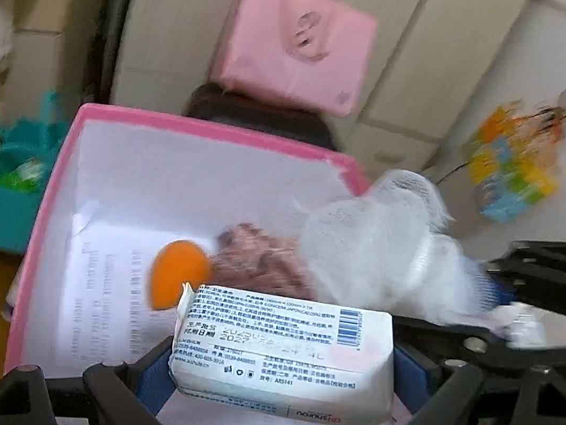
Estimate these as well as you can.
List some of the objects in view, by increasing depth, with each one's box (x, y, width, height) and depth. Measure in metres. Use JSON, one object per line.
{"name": "orange ball", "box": [149, 240, 62, 70], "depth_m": 0.260}
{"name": "brown fluffy object", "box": [210, 223, 105, 77], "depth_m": 0.285}

